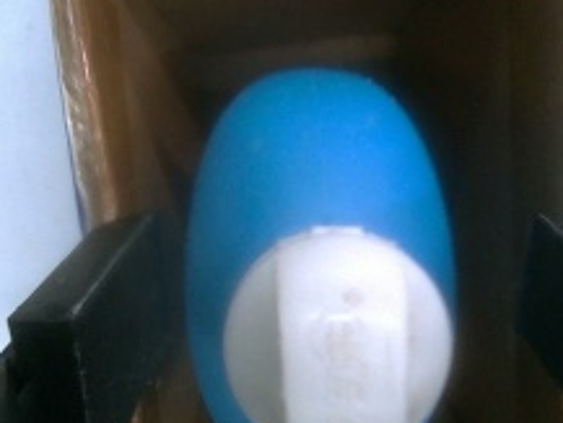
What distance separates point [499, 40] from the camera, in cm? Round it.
14 cm
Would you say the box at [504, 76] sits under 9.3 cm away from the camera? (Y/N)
N
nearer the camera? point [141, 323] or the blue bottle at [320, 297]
the blue bottle at [320, 297]
